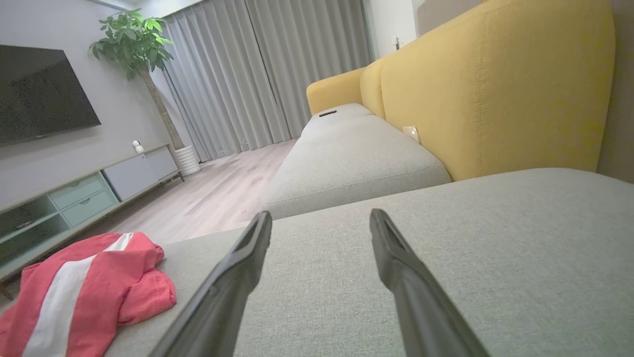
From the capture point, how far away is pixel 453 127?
617mm

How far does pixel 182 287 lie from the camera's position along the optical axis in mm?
356

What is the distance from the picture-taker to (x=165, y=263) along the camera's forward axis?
44.9 cm

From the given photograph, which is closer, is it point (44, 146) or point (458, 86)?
point (458, 86)

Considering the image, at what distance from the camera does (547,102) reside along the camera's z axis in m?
0.489

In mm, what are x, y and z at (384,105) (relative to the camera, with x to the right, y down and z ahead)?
(425, -590, 1544)

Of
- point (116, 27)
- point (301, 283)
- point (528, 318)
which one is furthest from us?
point (116, 27)

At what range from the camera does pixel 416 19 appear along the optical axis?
1.537 meters

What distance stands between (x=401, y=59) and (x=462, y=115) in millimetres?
583

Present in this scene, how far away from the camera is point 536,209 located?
0.315m

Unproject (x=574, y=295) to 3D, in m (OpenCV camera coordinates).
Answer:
(0.223, 0.084, 0.200)

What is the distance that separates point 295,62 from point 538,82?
3.506 metres

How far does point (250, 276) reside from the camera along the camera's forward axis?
8.1cm

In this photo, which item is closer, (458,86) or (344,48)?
(458,86)

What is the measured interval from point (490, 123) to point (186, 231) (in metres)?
1.654

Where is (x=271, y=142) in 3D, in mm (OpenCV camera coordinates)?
(-747, -910, 3941)

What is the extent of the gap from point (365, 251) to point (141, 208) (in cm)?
276.1

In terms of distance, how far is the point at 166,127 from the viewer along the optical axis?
322.0cm

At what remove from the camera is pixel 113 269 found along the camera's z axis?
0.331m

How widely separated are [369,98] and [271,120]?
213.7cm

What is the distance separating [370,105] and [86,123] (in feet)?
8.654

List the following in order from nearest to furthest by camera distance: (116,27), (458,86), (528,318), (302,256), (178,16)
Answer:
(528,318), (302,256), (458,86), (116,27), (178,16)

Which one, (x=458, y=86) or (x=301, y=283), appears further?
(x=458, y=86)
